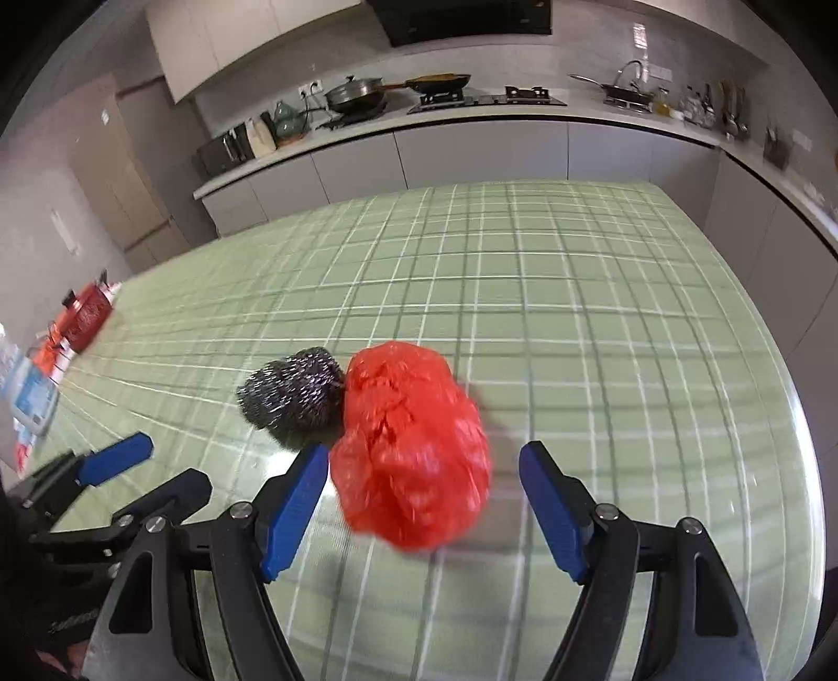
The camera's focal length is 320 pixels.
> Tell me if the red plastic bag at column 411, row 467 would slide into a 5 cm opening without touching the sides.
no
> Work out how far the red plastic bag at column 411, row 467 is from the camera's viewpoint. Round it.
12 cm or so.
